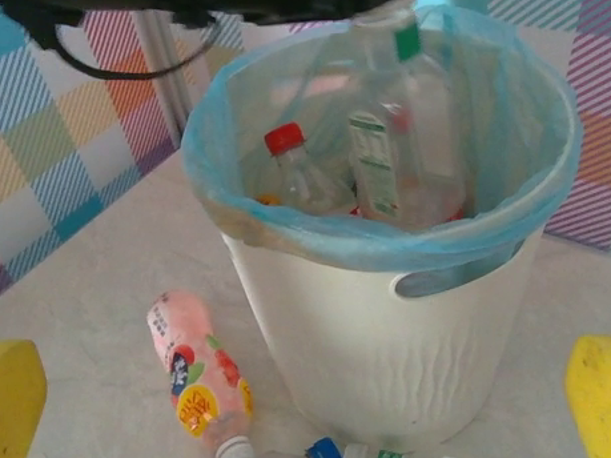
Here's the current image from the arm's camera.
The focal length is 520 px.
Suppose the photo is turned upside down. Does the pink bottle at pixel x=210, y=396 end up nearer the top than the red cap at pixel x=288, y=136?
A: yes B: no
A

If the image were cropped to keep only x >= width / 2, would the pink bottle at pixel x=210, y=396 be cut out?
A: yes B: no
A

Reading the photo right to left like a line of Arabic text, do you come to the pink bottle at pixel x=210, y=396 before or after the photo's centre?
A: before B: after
B

